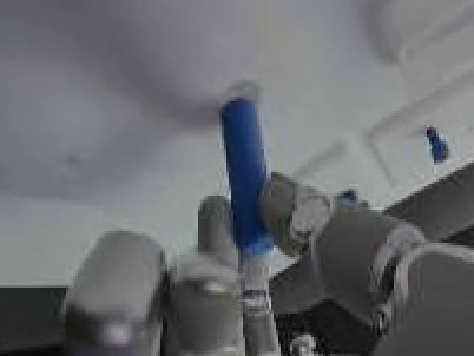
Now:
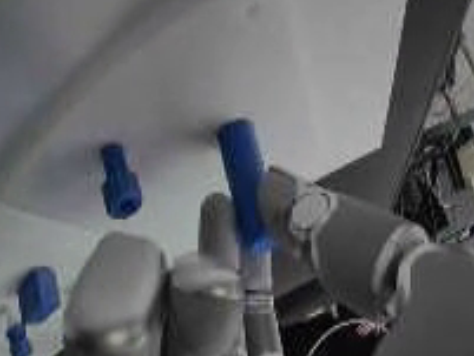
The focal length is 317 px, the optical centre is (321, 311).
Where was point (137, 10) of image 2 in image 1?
[467, 76]
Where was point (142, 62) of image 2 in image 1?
[460, 95]
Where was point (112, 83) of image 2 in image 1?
[446, 102]
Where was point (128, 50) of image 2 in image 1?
[457, 90]
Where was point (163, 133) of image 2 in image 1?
[447, 124]
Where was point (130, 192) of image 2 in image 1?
[445, 152]
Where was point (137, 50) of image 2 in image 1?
[460, 90]
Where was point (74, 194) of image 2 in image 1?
[395, 148]
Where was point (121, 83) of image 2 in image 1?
[448, 102]
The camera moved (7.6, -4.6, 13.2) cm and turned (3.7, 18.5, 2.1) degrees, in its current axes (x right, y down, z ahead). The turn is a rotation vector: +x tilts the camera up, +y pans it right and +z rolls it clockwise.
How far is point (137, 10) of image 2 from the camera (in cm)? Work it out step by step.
Same point in image 1: (467, 76)
Lens distortion: too large to triangulate
Depth ≈ 6.0 cm
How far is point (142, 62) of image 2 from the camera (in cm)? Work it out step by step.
Same point in image 1: (460, 95)
Lens distortion: too large to triangulate
Depth ≈ 7.3 cm
